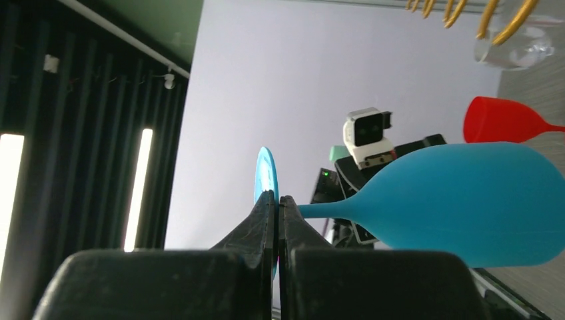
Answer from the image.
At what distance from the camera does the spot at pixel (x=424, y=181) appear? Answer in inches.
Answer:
The depth is 6.6 inches.
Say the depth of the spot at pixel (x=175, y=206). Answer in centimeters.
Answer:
Maybe 99.9 centimeters.
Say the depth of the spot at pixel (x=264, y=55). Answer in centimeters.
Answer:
Looks like 94.4 centimeters.
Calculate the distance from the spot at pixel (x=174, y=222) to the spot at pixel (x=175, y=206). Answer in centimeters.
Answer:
Roughly 5.6 centimeters in a straight line.
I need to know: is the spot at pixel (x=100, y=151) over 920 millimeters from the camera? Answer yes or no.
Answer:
yes
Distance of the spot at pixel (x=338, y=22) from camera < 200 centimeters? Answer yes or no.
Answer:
yes
